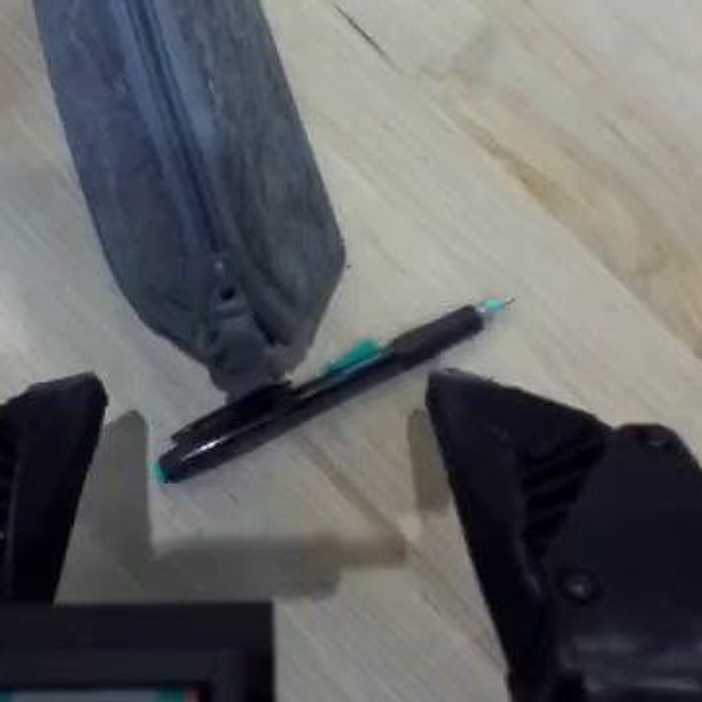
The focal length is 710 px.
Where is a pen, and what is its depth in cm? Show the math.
Location: (322, 390)
Endpoints: (159, 467), (493, 298)
Size in the image = √((493 − 159)² + (467 − 298)²) = 374 px
Physical size ≈ 13.8 cm
Depth = focal length × physical size / size in the image = 710 × 13.8 / 374 = 26.2 cm
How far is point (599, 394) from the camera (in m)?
0.265
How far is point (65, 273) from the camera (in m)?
0.269
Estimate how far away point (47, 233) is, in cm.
27.2
